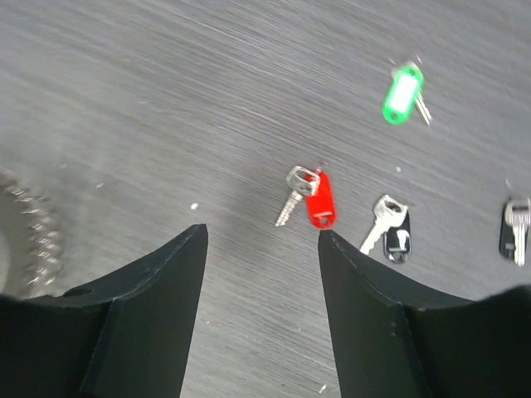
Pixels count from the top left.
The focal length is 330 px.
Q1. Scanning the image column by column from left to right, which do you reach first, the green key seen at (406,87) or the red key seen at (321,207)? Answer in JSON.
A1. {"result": "the red key"}

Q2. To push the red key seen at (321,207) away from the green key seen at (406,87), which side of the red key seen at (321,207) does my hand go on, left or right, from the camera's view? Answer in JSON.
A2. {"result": "right"}

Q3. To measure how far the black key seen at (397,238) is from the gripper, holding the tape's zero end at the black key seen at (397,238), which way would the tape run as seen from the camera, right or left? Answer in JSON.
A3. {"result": "left"}

